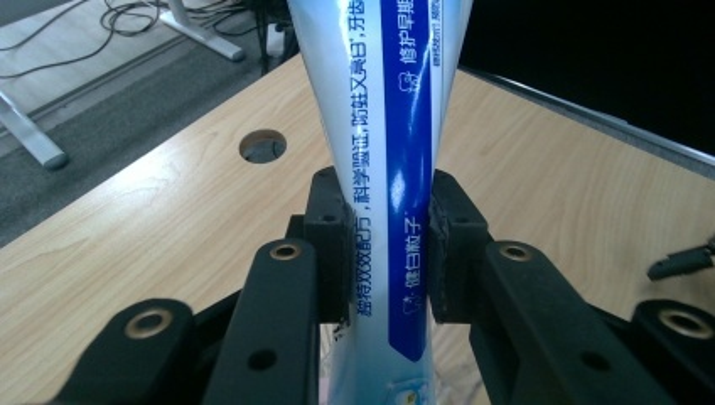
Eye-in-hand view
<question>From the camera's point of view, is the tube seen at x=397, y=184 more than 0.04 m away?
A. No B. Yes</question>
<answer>B</answer>
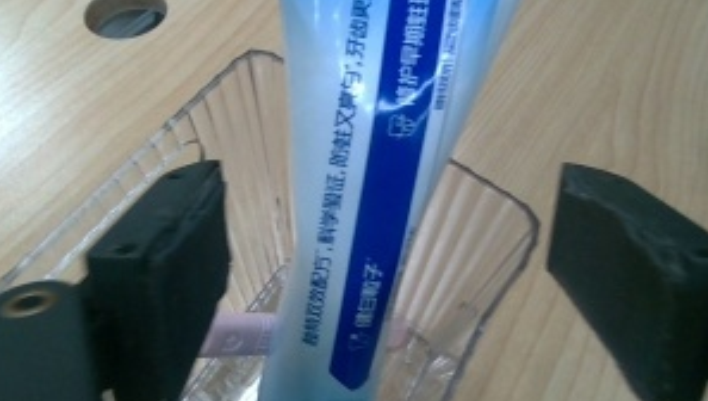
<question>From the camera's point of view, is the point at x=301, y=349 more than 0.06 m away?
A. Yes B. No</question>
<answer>A</answer>
